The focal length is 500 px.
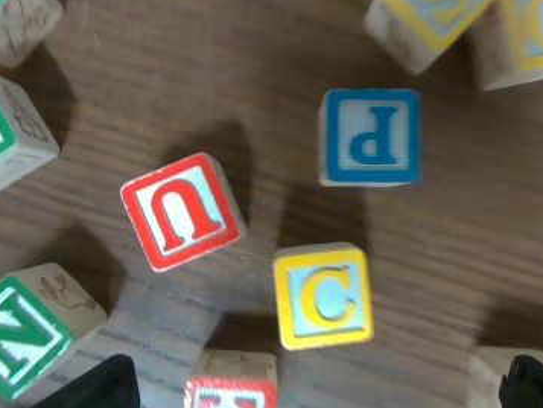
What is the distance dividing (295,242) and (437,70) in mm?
86

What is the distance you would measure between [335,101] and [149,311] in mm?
103

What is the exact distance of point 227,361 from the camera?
0.573 ft

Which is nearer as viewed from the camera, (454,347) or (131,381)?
(131,381)

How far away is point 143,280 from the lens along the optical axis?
0.622ft

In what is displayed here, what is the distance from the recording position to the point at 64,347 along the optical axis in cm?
16.0

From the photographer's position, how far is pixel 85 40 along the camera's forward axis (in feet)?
0.626

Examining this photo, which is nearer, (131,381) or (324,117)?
(131,381)

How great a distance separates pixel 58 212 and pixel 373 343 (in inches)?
5.04

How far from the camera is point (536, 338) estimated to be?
0.607 feet

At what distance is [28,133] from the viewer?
0.561 feet

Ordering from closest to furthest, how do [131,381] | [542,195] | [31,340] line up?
[131,381] → [31,340] → [542,195]

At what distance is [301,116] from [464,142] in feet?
0.210

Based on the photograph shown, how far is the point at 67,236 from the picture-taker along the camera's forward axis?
0.191m

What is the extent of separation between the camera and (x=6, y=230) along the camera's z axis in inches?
7.53

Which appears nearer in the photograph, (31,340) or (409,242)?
(31,340)

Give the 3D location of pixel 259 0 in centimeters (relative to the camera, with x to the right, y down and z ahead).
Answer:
(-0.4, -7.7, 18.9)

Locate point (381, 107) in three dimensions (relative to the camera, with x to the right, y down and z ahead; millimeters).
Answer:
(36, -31, 157)

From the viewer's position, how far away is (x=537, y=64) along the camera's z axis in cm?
15.7

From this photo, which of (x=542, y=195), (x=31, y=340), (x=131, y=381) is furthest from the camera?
(x=542, y=195)

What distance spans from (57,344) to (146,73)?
0.100m

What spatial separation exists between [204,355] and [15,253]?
0.079 m

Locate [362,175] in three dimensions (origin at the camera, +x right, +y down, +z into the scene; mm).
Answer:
(30, -9, 157)
